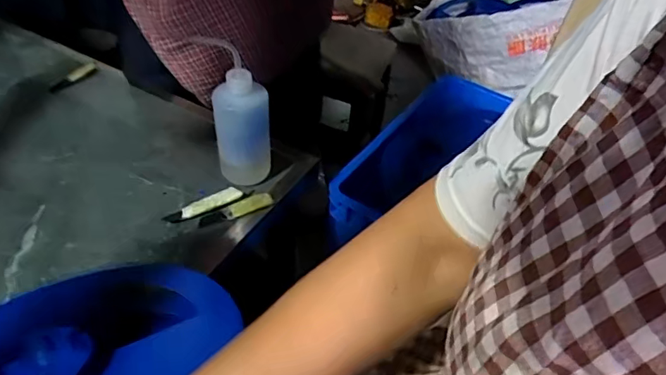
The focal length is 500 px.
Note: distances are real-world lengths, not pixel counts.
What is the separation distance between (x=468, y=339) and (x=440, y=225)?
0.366 feet

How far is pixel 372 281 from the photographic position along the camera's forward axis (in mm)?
305

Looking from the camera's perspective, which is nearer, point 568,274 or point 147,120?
point 568,274

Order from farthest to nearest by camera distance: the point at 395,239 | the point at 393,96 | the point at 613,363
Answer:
the point at 393,96
the point at 395,239
the point at 613,363

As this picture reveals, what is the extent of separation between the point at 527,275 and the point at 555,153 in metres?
0.06

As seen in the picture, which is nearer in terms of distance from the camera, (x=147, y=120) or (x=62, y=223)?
(x=62, y=223)

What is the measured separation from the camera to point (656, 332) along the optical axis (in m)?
0.14

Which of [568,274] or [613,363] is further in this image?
[568,274]

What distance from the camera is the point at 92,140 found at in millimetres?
746

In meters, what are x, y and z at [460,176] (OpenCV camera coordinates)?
(0.074, -0.007, 0.288)

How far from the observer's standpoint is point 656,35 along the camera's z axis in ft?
0.58

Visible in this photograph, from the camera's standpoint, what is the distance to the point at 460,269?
1.013 feet

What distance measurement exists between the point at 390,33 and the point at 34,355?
189.2 centimetres

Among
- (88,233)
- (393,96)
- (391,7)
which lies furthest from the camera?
(391,7)

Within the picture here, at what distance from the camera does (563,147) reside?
0.712ft

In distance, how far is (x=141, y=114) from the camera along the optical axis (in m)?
0.80

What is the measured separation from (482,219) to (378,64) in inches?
44.27

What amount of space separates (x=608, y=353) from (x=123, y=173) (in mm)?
674

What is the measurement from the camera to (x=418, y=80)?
179.6 cm

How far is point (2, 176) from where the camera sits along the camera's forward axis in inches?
27.61

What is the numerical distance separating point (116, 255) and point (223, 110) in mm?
223

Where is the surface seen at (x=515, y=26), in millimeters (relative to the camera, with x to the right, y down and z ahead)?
(525, -463, 1420)

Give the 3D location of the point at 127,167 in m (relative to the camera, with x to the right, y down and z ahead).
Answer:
(-0.293, -0.029, 0.709)
